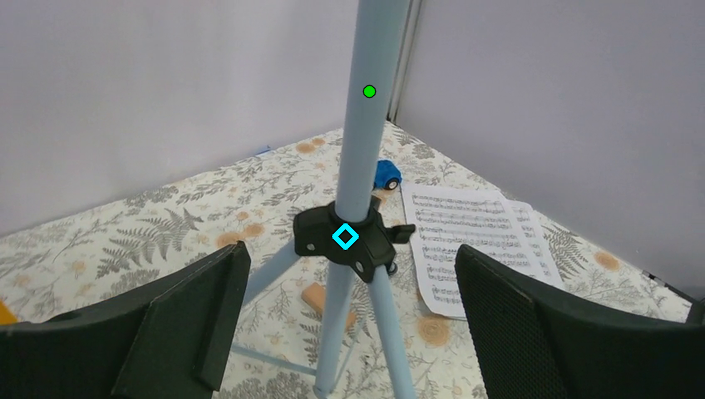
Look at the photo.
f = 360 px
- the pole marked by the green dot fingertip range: 7.0 centimetres
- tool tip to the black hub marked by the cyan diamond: 5.2 centimetres
